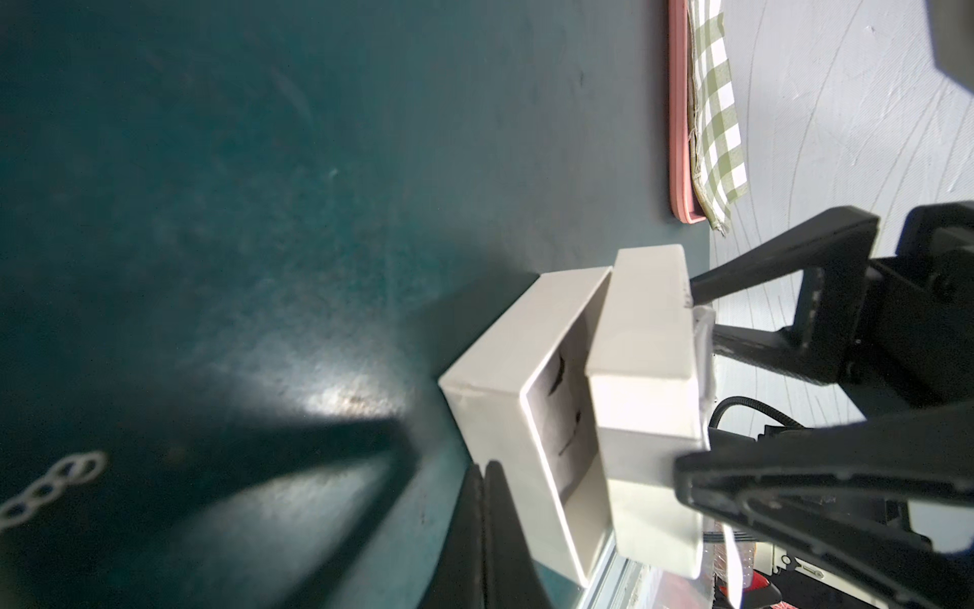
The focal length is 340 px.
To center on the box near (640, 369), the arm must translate right.
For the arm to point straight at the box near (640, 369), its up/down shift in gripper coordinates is 3.3 cm up.
